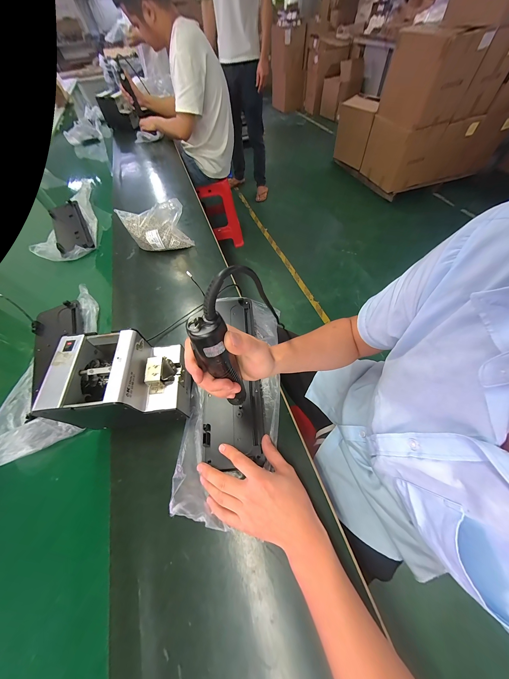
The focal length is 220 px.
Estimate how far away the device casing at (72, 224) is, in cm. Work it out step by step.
Opposite edges: (68, 200), (87, 249)
True size ~ 19.9 cm
Size in pixels = sqrt((87 - 68)**2 + (249 - 200)**2) = 53 px
Distance from the camera = focal length * true size / size in pixels = 220 * 19.9 / 53 = 82.6 cm
